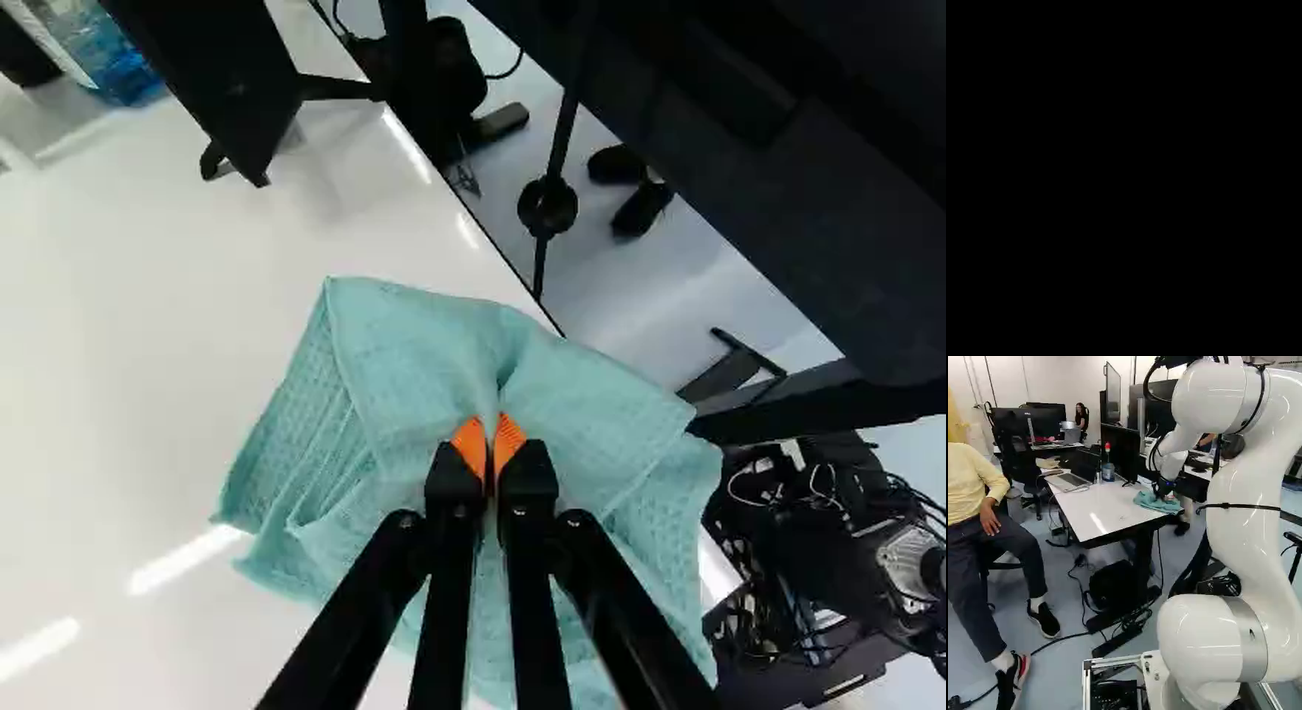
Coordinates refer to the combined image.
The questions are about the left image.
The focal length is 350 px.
What depth would a depth sensor at the camera report for the point at (702, 334)?
41.8 inches.
What depth would a depth sensor at the camera report for the point at (245, 127)?
7.6 inches.
What depth would a depth sensor at the camera report for the point at (477, 110)?
50.1 inches.
What depth would a depth sensor at the camera report for the point at (143, 336)?
9.2 inches.
What depth would a depth sensor at the camera report for the point at (458, 674)?
3.2 inches.
What depth would a depth sensor at the camera report for the point at (249, 681)?
7.2 inches.
